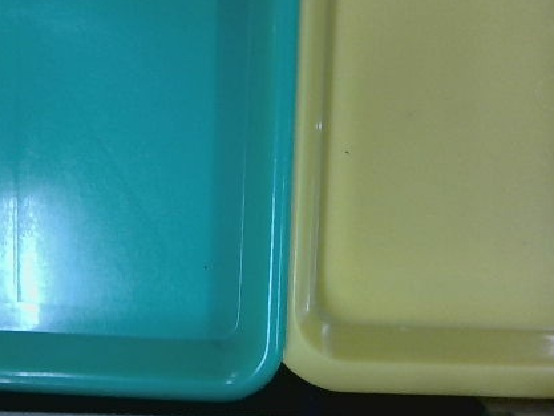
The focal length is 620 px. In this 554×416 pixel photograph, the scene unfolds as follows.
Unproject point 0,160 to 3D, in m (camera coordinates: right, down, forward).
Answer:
(-0.129, -0.022, 0.282)

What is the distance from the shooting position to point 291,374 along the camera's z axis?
291 mm

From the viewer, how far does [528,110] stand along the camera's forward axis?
0.294m

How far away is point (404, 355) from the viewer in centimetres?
28.0

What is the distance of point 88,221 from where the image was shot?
0.286 metres

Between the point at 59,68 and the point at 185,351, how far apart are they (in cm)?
14.3

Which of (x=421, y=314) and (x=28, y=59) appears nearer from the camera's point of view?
(x=28, y=59)

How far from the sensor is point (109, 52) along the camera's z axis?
0.918 feet

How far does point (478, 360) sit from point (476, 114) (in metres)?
0.112

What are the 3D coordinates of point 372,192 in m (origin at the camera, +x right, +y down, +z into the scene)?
(0.045, -0.008, 0.294)

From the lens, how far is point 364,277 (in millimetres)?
298

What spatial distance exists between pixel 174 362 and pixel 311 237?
0.084 metres

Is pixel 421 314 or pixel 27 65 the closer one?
pixel 27 65

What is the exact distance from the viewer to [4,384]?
268 millimetres

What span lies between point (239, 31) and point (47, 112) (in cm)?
9.6

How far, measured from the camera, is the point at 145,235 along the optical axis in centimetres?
28.8

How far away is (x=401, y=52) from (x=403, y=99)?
0.070ft

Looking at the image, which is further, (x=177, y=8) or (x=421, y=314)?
(x=421, y=314)

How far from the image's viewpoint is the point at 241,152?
0.931ft

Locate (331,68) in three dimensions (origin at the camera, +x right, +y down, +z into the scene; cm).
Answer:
(2.5, -6.5, 28.7)

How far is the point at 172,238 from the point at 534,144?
6.93 inches
